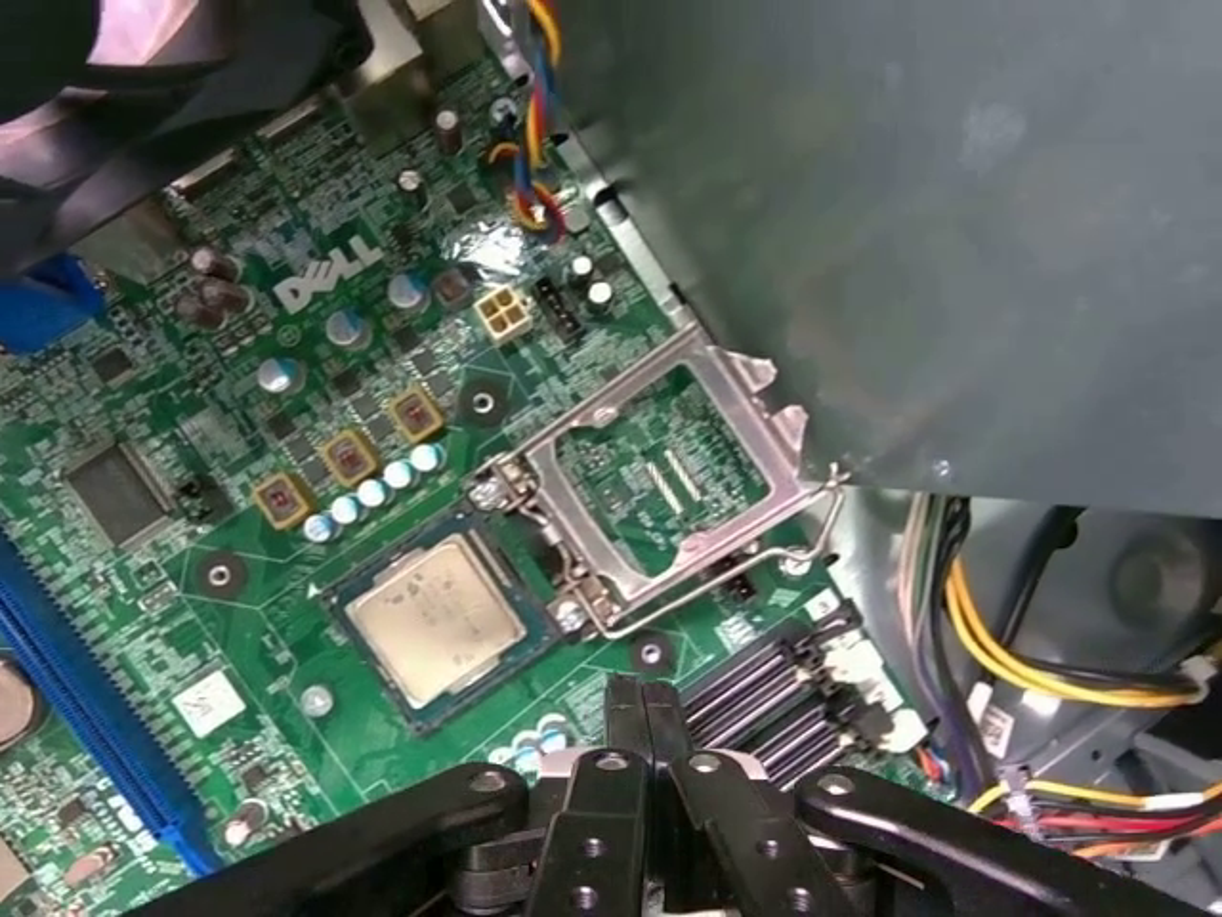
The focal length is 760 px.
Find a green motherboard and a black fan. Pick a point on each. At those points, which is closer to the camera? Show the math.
Green motherboard: pixel (163, 478), depth ≈ 17.8 cm
Black fan: pixel (121, 90), depth ≈ 12.2 cm
Depths: 12.2 < 17.8
Closer: black fan
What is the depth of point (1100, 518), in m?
0.212
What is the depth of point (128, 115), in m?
0.125
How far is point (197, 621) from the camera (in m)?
0.180
